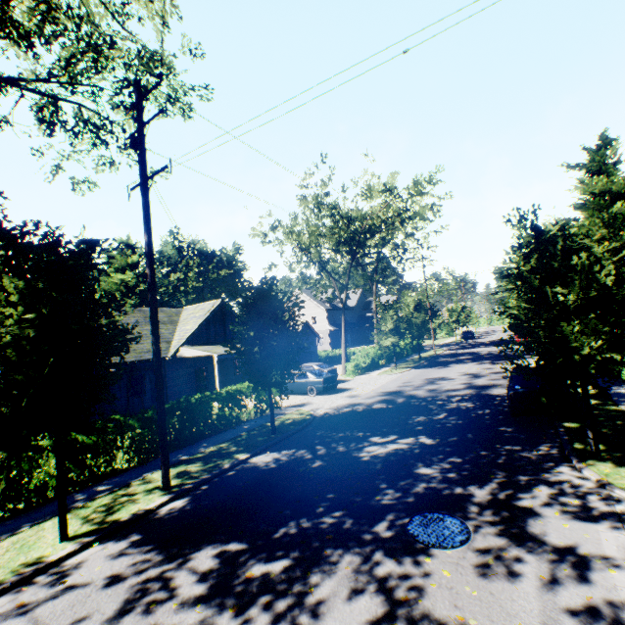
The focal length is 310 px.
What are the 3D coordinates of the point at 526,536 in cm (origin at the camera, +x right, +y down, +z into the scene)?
(375, 393, 549)

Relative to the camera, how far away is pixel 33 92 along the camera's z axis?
11152 mm

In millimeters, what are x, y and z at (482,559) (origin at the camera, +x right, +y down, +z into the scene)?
(2748, 4010, 5064)

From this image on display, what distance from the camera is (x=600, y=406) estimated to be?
11.8 meters

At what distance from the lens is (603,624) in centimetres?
383

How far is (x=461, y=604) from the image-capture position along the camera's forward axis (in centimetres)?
431

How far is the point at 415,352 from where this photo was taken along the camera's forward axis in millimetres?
40900

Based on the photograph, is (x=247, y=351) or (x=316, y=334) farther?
(x=316, y=334)

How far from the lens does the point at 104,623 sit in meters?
4.65

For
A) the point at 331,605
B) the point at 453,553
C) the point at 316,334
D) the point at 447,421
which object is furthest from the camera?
the point at 316,334

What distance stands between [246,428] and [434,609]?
10.7 metres

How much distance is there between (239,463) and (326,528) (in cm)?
474

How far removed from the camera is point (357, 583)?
16.0ft

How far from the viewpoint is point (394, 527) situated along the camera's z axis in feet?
20.1

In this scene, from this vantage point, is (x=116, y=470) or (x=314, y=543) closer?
(x=314, y=543)

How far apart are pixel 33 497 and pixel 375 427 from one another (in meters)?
11.2

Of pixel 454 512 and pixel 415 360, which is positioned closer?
pixel 454 512

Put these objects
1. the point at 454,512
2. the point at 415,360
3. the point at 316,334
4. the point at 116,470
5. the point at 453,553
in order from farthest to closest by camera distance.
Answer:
the point at 316,334, the point at 415,360, the point at 116,470, the point at 454,512, the point at 453,553

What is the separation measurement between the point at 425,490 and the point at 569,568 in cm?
292

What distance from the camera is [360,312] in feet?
212

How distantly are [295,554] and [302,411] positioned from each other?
10.2m

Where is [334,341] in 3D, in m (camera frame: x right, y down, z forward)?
(3.80, 5.10, 54.24)

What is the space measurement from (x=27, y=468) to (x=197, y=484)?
174 inches
